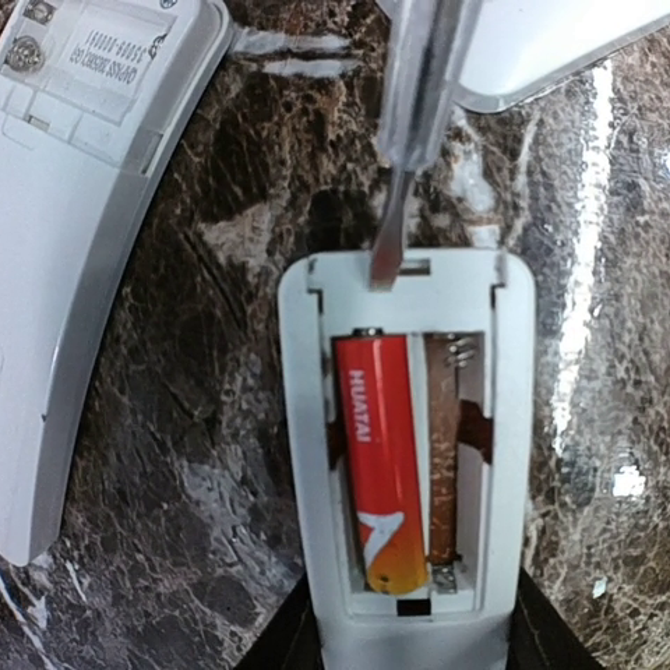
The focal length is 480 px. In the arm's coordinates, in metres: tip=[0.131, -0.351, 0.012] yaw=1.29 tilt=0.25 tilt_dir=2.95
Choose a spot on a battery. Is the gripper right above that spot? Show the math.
Battery: at (370, 362)
Where the gripper would land: (415, 590)
Offset right in the image ≈ -0.005 m
Offset up in the image ≈ 0.056 m
Image right, in the arm's axes = (cos(yaw), sin(yaw)) = (cos(1.29), sin(1.29)) = (0.277, 0.961)
Image up, in the arm's axes = (-sin(yaw), cos(yaw)) = (-0.961, 0.277)
Move = offset right × image right + offset up × image up = -0.005 × (0.277, 0.961) + 0.056 × (-0.961, 0.277) = (-0.055, 0.011) m
Goal = tip + move = (0.131, -0.351) + (-0.055, 0.011) = (0.076, -0.340) m
Distance to move = √((-0.055)² + 0.011²) = 0.056 m
Lined up (within 0.02 m)? 0.056 ≥ 0.02, so no
